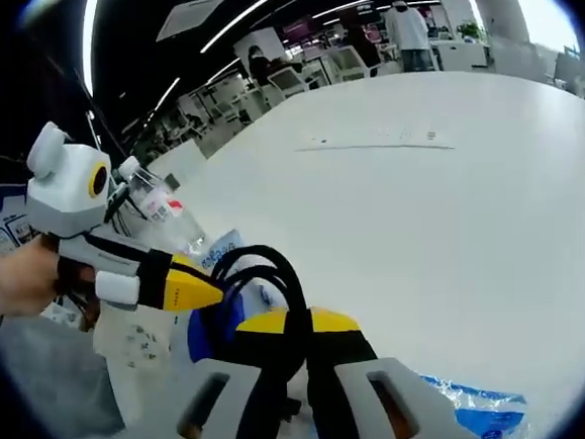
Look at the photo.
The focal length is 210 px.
Operator: What's farther from the viewpoint: pixel column 390, row 253 or pixel column 346, row 190?
Robot: pixel column 346, row 190
Operator: Find the distance between pixel column 269, row 300 and the camera.
Robot: 18.4 centimeters
Operator: I need to know if pixel column 304, row 66 is closer than 500 centimeters to the camera. True or false?
Robot: true
Operator: Judging by depth only, is pixel column 220, row 157 nearer to the viewer than pixel column 379, row 247? True or false?
Robot: false
